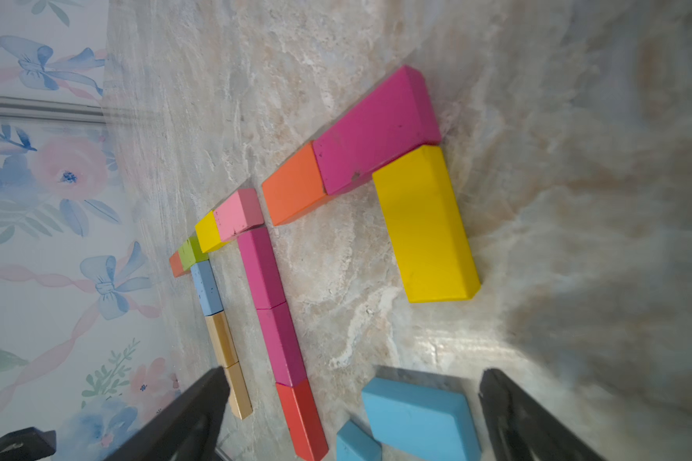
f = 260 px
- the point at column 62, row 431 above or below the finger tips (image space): below
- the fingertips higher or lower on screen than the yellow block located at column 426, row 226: lower
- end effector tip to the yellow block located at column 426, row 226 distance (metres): 0.06
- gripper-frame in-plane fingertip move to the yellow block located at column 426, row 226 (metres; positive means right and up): (0.03, 0.04)
